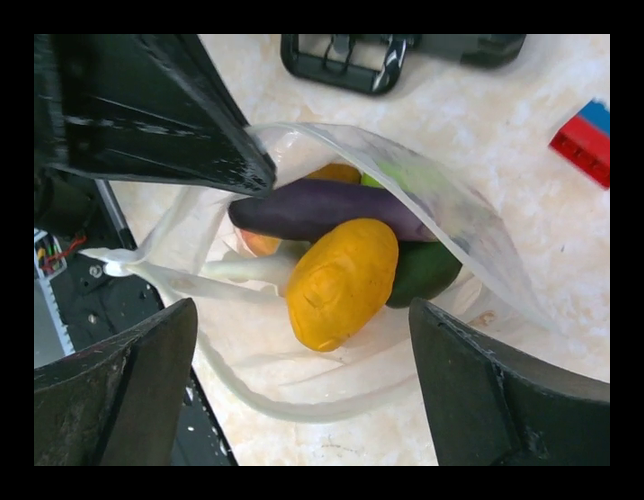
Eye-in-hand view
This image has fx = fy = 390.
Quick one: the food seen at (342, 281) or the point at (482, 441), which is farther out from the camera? food seen at (342, 281)
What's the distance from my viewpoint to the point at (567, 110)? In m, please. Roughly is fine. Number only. 0.37
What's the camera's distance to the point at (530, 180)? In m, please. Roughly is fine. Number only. 0.36
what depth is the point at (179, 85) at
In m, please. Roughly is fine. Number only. 0.13
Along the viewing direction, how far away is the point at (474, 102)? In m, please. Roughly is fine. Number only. 0.39
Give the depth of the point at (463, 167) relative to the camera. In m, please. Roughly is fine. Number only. 0.38
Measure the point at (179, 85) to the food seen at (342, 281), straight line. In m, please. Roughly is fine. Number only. 0.14
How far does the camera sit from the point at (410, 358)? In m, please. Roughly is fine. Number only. 0.35
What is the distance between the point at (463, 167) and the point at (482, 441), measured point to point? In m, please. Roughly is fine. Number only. 0.33
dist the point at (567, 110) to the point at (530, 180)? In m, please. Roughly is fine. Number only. 0.08
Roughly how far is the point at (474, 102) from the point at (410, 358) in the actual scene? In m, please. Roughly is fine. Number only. 0.26
